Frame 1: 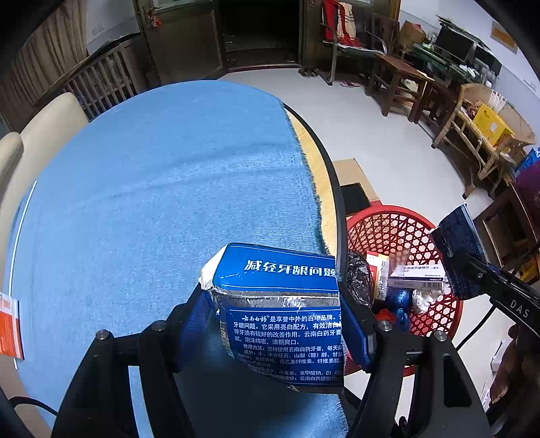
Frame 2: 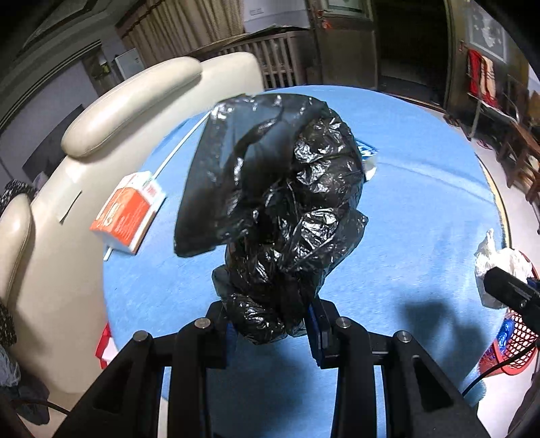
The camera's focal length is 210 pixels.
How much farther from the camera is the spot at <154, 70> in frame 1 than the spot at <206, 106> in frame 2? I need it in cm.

47.1 cm

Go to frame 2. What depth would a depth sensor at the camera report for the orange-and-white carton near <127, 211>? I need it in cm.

approximately 26.8 cm

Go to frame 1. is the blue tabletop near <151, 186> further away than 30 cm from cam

nope

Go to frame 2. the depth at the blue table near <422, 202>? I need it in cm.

approximately 23.1 cm

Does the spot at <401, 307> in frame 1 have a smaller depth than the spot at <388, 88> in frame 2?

yep

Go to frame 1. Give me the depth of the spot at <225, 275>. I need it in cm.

approximately 10.3 cm

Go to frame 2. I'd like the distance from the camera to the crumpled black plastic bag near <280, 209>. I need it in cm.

approximately 7.9 cm

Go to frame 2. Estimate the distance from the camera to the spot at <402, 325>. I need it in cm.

approximately 15.9 cm

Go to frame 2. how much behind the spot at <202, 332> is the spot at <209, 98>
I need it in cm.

approximately 55.0 cm

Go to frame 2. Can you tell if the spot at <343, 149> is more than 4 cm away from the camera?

yep

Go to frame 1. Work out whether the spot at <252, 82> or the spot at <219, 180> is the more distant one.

the spot at <252, 82>

